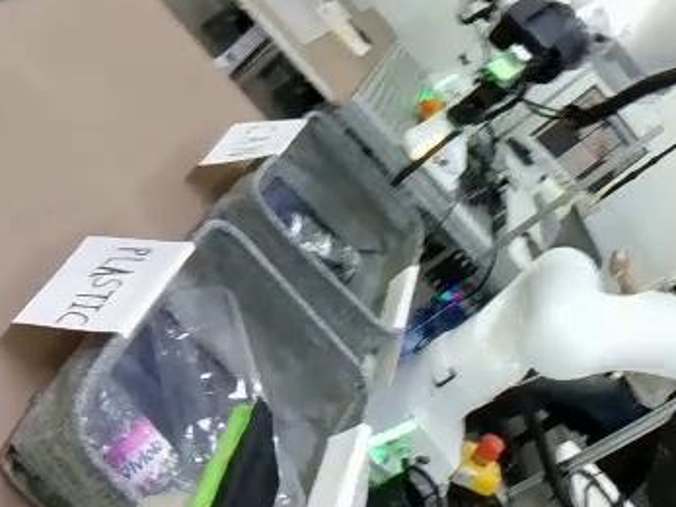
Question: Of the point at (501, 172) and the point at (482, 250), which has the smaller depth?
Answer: The point at (482, 250) is closest.

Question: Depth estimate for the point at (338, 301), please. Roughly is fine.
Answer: The camera is 0.71m from the point at (338, 301).

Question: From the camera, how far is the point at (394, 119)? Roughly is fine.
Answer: Approximately 1.99m.

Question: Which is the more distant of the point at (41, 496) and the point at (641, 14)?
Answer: Probably the point at (641, 14).

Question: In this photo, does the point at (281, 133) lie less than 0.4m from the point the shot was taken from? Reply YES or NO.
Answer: NO

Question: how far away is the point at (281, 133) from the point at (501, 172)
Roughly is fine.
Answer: Roughly 1.74m in a straight line.

